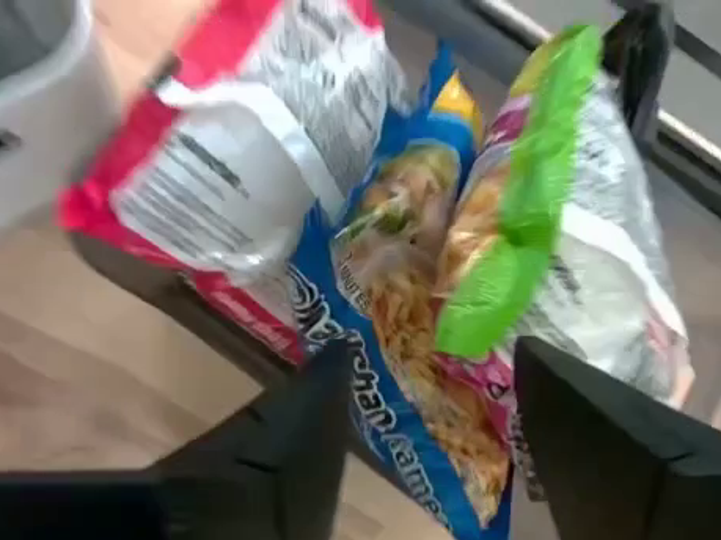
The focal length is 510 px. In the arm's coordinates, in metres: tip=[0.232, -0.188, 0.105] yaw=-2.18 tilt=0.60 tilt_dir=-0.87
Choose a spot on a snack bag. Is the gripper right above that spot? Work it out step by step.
Snack bag: pixel (552, 264)
Where the gripper would land: (422, 370)
Offset right in the picture: about 0.024 m
Offset up in the picture: about 0.023 m
Picture right, in the arm's axes = (cos(yaw), sin(yaw)) = (cos(-2.18), sin(-2.18)) = (-0.572, -0.820)
Picture up, in the arm's axes = (-sin(yaw), cos(yaw)) = (0.820, -0.572)
Move = offset right * picture right + offset up * picture up = 0.024 * (-0.572, -0.820) + 0.023 * (0.820, -0.572) = (0.005, -0.033) m
Goal = tip + move = (0.232, -0.188) + (0.005, -0.033) = (0.237, -0.221) m
Length of the move = sqrt(0.005^2 + (-0.033)^2) = 0.033 m
Lined up (within 0.02 m)? 0.033 >= 0.02, so no
